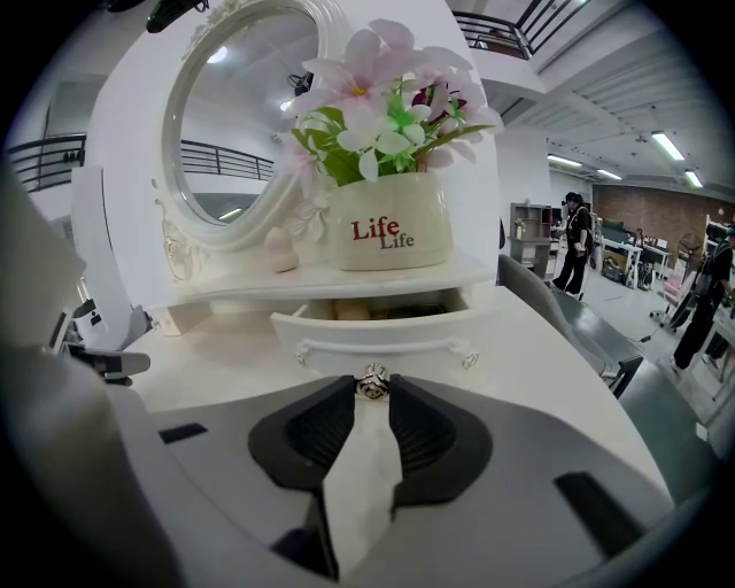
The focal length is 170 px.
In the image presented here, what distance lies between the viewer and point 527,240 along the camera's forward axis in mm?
2522

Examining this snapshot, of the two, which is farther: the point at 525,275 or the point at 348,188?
the point at 525,275

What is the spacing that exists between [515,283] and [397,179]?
384 mm

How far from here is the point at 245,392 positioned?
0.491ft

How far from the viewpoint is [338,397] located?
8.8cm

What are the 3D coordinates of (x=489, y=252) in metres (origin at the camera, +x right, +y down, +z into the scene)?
(0.204, -0.070, 0.263)

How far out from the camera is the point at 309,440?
0.207 feet

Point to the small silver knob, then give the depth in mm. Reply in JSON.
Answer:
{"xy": [371, 383], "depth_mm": 109}

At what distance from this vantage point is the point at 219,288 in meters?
0.198

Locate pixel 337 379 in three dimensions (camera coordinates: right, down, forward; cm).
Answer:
(-2.1, 5.4, 10.0)

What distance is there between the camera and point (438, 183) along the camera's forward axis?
126 millimetres

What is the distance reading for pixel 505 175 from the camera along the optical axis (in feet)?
7.171

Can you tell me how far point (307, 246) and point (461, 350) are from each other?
253mm

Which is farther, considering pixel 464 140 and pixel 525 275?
pixel 525 275

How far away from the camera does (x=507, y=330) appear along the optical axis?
0.178 meters

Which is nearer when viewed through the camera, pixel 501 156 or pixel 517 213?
pixel 501 156

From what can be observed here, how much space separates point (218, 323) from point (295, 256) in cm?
27.9

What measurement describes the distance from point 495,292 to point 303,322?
302mm
